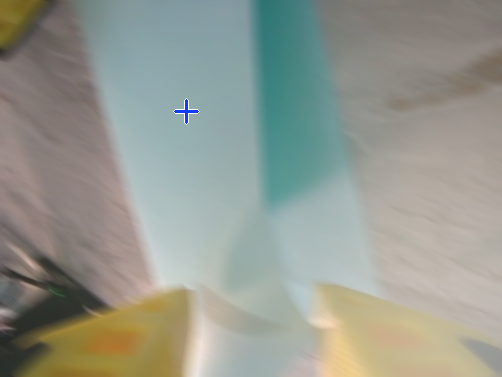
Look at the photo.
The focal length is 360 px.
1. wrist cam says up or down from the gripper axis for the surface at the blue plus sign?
up
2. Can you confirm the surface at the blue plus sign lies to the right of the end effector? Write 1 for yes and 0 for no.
0
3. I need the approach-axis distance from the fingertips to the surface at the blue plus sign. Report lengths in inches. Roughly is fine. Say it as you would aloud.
two inches
